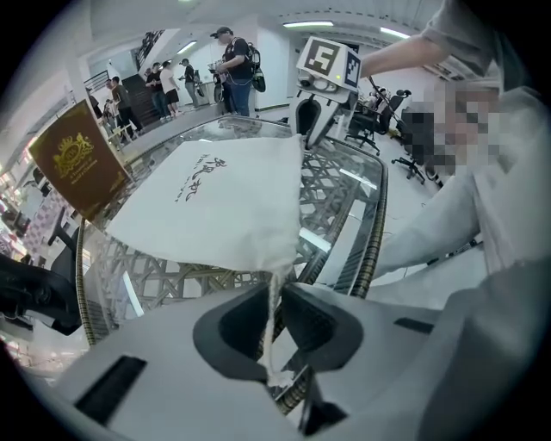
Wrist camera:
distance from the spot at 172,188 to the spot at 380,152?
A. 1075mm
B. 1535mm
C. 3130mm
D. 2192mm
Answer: C
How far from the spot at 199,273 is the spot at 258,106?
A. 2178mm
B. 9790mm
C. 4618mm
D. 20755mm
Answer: C
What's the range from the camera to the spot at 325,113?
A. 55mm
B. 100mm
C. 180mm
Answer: C
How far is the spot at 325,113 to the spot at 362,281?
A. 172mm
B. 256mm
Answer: B
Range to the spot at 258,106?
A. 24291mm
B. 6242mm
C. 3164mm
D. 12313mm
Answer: C
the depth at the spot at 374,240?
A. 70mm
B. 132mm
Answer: B
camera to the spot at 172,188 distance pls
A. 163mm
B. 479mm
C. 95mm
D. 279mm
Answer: A
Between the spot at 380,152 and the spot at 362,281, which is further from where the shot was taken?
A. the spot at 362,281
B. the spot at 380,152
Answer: B
